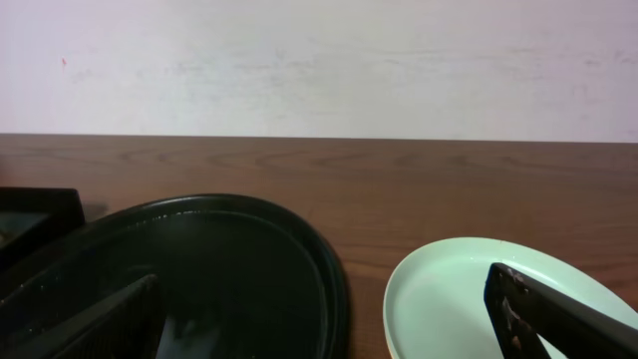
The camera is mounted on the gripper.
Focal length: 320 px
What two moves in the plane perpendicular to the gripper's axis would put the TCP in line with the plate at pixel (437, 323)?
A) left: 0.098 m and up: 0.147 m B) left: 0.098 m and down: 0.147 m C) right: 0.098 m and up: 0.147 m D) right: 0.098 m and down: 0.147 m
D

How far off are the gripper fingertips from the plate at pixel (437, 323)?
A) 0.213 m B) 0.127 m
A

